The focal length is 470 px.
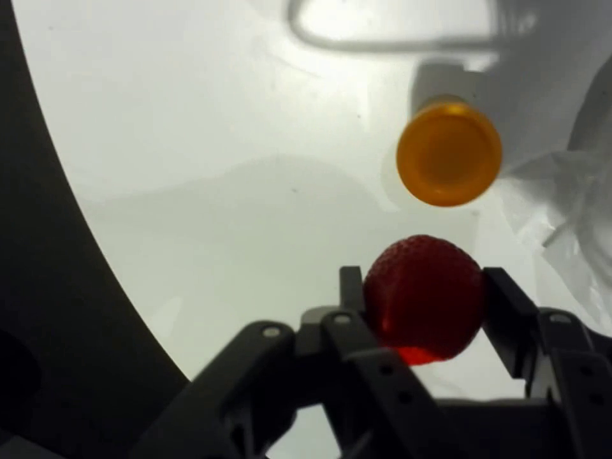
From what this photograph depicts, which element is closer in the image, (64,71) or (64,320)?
(64,71)

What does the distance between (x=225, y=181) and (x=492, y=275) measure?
0.207 metres

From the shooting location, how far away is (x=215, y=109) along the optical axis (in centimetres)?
29.6

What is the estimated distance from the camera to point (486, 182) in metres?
0.223

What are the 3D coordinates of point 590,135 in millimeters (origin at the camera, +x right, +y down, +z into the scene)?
(156, -52, 247)

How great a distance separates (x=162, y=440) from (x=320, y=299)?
26.4 centimetres

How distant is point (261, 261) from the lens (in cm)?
34.3

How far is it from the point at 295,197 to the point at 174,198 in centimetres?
8.9

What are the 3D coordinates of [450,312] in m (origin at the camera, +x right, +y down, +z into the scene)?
(0.044, 0.026, 0.141)

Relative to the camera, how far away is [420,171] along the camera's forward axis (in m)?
0.227

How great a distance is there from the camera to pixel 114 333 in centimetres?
152.3

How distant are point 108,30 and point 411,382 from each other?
0.283 metres

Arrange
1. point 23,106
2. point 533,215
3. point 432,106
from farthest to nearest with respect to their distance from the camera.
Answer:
point 23,106 > point 533,215 > point 432,106

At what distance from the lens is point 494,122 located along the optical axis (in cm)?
25.9

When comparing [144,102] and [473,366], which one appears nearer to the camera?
[144,102]

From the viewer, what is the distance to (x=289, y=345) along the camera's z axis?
119 millimetres

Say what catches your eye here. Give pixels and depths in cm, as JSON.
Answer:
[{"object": "red ball", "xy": [425, 306], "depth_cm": 14.1}]

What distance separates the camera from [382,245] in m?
0.312
